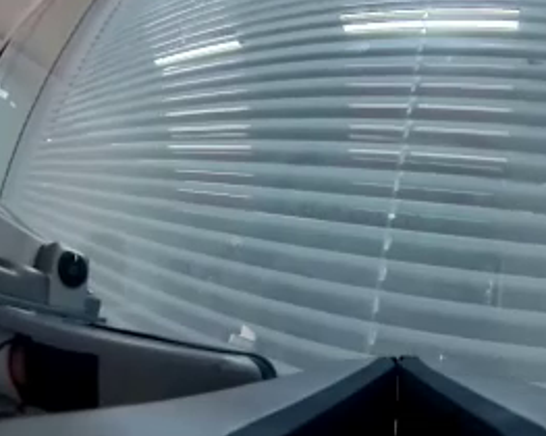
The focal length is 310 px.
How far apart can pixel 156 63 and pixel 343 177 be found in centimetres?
35.4

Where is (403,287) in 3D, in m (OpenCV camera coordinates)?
(0.086, 0.049, 0.198)

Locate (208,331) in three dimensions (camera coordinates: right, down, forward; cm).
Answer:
(-5.8, 9.5, 27.5)

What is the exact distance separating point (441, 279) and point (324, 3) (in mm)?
312

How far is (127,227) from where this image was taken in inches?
14.58

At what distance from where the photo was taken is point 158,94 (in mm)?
413

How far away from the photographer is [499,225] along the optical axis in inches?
6.58

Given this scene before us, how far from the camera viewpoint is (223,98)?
1.120ft

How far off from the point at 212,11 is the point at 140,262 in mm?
339

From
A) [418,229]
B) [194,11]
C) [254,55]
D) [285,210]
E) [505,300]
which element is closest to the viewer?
[505,300]

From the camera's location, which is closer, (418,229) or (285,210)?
(418,229)

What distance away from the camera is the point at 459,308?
172mm

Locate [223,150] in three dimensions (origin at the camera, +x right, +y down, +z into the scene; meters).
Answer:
(-0.050, -0.065, 0.320)

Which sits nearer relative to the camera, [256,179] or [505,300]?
[505,300]

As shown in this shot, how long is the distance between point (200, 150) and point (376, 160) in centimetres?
18.9

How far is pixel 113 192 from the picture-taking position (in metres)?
0.405

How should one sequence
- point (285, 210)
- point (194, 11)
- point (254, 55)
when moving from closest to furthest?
point (285, 210) → point (254, 55) → point (194, 11)

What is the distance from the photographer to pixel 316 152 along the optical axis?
0.265 meters

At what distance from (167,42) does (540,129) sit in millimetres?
492

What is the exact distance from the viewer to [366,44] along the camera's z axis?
0.859ft

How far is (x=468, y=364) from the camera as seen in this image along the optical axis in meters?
0.160

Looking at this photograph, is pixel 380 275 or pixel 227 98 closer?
pixel 380 275

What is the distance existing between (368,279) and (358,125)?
127 mm
